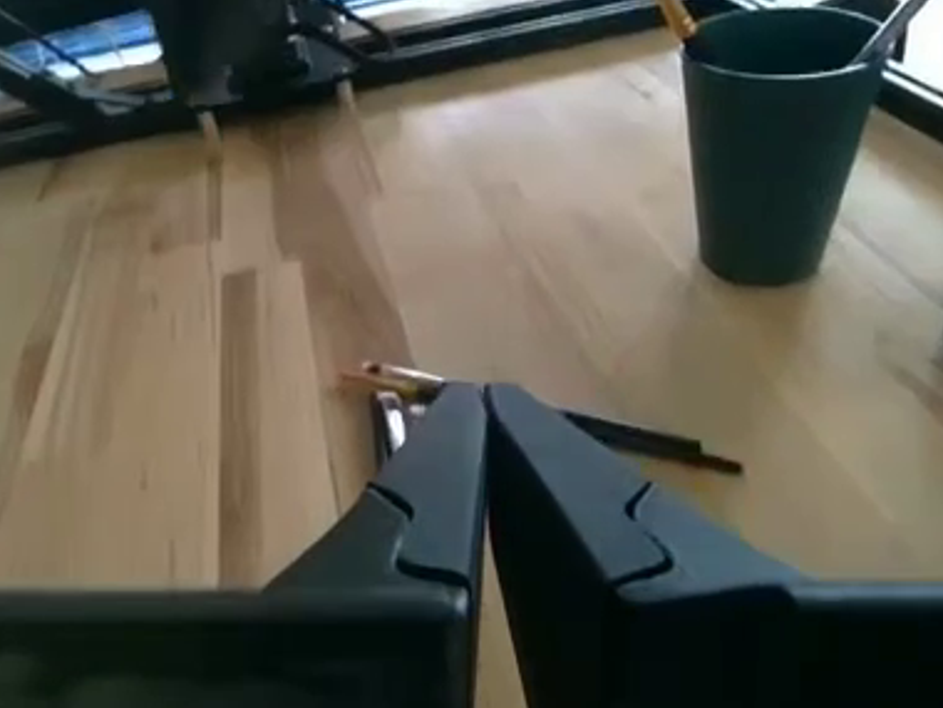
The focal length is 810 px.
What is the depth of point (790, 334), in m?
0.34
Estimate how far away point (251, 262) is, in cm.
44.8
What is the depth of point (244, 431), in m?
0.34
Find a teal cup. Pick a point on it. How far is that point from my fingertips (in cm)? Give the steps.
Where the fingertips would meet: at (497, 410), depth ≈ 10.9 cm
Teal cup: at (780, 98), depth ≈ 30.3 cm
Forward = object depth - fingertip depth = 30.3 - 10.9 = 19.4 cm
Right of the fingertips ≈ 12.6 cm
Down from the fingertips ≈ -8.5 cm
Distance = √(forward² + right² + down²) = √(19.4² + 12.6² + (-8.5)²) = 24.6 cm
